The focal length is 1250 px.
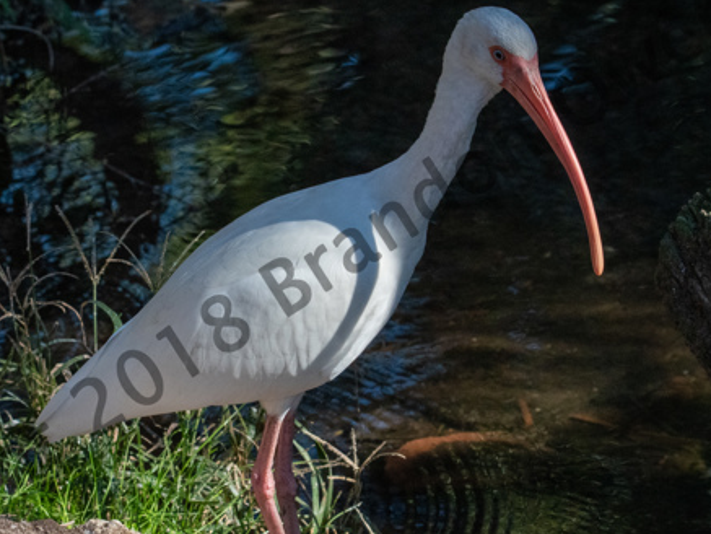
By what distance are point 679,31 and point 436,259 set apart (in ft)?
11.0

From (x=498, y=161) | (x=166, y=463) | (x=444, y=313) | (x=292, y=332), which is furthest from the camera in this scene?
(x=498, y=161)

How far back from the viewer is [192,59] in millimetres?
8943

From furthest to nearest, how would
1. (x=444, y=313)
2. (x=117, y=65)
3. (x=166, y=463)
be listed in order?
(x=117, y=65), (x=444, y=313), (x=166, y=463)

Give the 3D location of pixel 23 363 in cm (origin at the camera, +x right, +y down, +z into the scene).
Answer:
(-120, 35, 448)

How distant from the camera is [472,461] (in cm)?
521

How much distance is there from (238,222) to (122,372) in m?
0.60

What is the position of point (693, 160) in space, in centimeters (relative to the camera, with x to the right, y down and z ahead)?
(194, -61, 728)

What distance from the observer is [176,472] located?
4363 millimetres

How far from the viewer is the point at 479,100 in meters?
3.78

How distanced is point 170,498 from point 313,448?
45.2 inches

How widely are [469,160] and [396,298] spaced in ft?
12.5

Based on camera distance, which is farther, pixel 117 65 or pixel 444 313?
pixel 117 65

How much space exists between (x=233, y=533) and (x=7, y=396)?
1.19m

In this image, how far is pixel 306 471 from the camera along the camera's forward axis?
4588 millimetres

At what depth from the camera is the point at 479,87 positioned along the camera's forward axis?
375 cm

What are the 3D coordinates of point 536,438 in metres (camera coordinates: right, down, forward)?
(0.77, 0.73, 5.34)

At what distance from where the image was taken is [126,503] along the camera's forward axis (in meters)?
4.13

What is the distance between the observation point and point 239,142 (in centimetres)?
776

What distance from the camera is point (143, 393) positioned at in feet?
12.2

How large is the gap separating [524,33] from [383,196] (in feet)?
2.08

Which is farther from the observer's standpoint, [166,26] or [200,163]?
[166,26]

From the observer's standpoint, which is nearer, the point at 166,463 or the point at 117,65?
the point at 166,463
